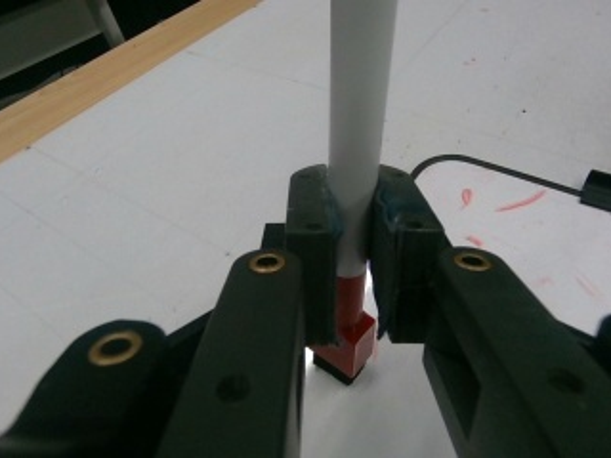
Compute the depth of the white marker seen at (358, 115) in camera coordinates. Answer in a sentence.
It's about 8.2 cm away.
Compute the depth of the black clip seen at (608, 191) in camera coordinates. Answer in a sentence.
It's about 16.2 cm away.
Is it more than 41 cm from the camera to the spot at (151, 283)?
No
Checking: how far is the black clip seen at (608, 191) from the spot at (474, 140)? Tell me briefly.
~6.2 cm
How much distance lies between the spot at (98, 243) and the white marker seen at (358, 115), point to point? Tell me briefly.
About 14.7 cm.
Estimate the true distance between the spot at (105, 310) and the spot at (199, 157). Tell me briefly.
Roughly 9.0 cm.
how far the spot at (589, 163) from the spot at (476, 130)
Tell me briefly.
roughly 5.2 cm
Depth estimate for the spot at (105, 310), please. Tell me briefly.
Roughly 16.1 cm from the viewpoint.
